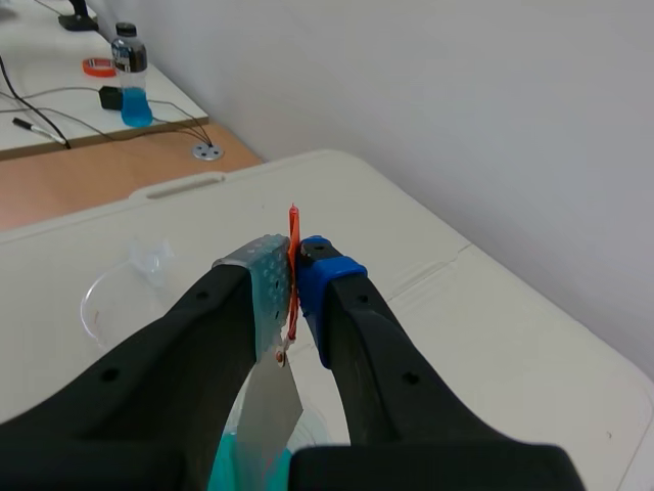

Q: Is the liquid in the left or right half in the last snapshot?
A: left
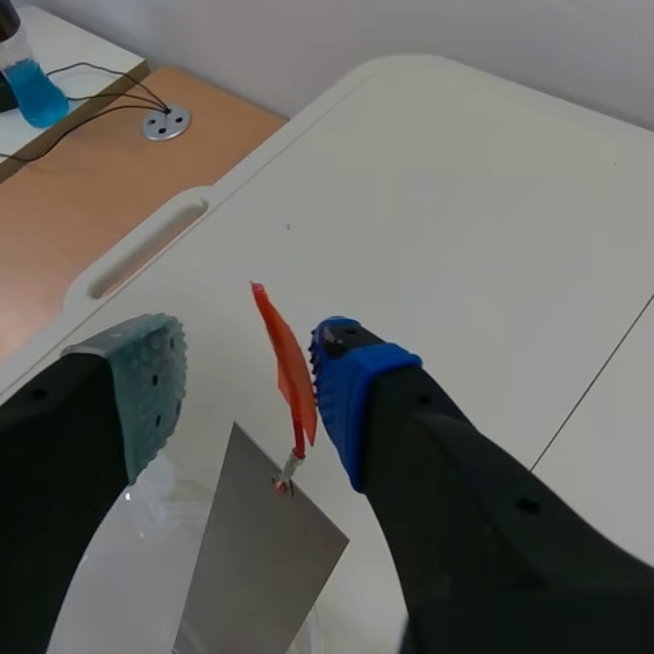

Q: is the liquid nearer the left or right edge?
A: left
